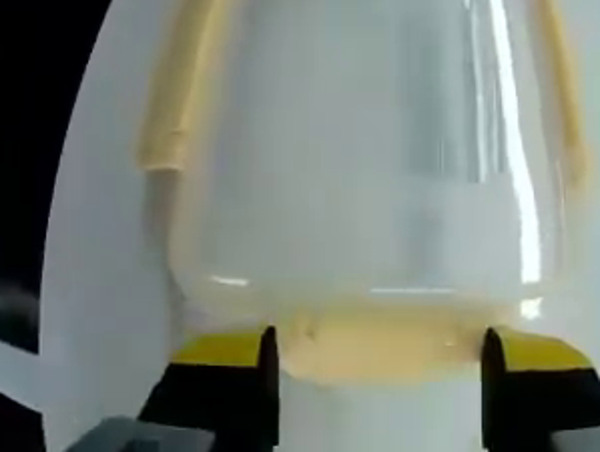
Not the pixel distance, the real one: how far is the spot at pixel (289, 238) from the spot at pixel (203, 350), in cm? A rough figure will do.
11 centimeters
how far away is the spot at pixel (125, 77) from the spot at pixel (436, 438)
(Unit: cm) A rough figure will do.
28 centimeters
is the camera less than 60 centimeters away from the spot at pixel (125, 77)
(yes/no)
yes
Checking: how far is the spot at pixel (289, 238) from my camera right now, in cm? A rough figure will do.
21 centimeters
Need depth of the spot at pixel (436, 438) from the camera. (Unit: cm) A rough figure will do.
20 centimeters
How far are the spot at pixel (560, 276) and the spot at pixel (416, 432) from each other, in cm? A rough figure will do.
12 centimeters
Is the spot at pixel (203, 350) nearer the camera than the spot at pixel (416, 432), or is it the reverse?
the spot at pixel (203, 350)
